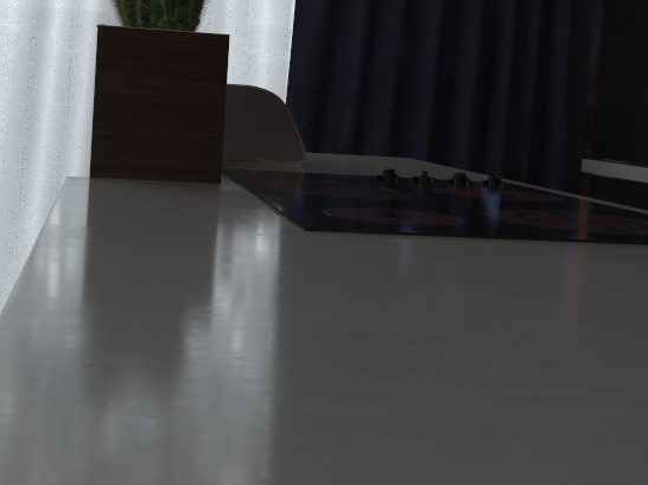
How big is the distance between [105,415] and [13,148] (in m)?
2.81

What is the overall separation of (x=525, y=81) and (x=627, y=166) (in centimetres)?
46

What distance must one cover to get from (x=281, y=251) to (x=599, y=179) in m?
2.59

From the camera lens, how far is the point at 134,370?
0.44 metres

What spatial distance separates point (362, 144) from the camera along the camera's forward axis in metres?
3.23

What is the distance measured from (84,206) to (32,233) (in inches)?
85.7

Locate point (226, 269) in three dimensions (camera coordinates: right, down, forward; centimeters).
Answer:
(-7, 2, 72)

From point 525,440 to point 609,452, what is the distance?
0.03 meters

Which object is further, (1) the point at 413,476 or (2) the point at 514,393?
(2) the point at 514,393

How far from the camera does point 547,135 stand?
11.0 ft

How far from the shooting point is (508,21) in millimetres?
3215

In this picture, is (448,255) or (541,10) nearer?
(448,255)

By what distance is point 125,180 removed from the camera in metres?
1.38

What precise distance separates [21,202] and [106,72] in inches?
70.1

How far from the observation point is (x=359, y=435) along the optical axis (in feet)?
1.24

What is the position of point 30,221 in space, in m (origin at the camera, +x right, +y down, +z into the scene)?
(-0.87, -0.06, 3.11)

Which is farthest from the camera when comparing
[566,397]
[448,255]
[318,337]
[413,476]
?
[448,255]

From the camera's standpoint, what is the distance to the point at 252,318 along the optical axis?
1.85ft

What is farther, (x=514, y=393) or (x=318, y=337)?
(x=318, y=337)

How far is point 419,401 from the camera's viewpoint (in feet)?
1.40

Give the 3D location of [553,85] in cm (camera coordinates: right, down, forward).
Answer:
(73, -50, 332)

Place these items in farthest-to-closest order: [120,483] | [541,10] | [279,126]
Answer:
1. [541,10]
2. [279,126]
3. [120,483]

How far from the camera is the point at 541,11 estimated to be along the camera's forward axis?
128 inches
